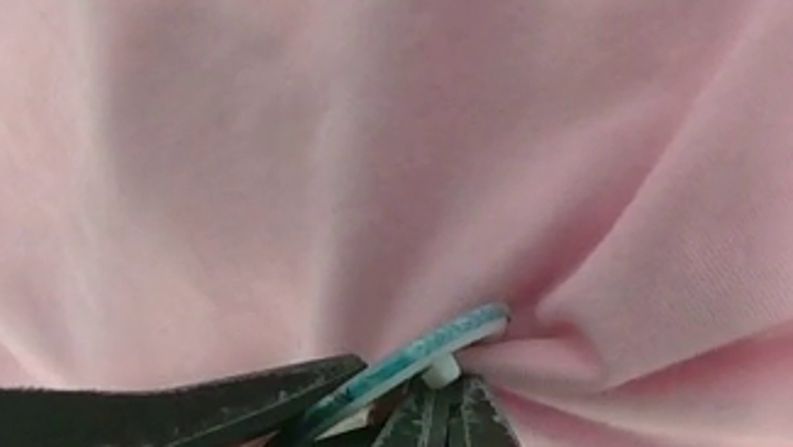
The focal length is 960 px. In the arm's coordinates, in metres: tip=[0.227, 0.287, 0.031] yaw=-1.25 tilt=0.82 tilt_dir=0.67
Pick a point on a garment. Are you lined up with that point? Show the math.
Garment: pixel (125, 37)
Going straight down, the gripper lands at: (461, 384)
Error right in the image: about -0.060 m
Error up in the image: about 0.058 m
Image right, in the arm's axes = (cos(yaw), sin(yaw)) = (cos(-1.25), sin(-1.25)) = (0.315, -0.949)
Image up, in the arm's axes = (-sin(yaw), cos(yaw)) = (0.949, 0.315)
Move = error right * image right + error up * image up = -0.060 * (0.315, -0.949) + 0.058 * (0.949, 0.315) = (0.036, 0.075) m
New position = tip + move = (0.227, 0.287) + (0.036, 0.075) = (0.263, 0.362) m
Distance to move = sqrt(0.036^2 + 0.075^2) = 0.083 m
Lined up (within 0.02 m)? 0.083 >= 0.02, so no
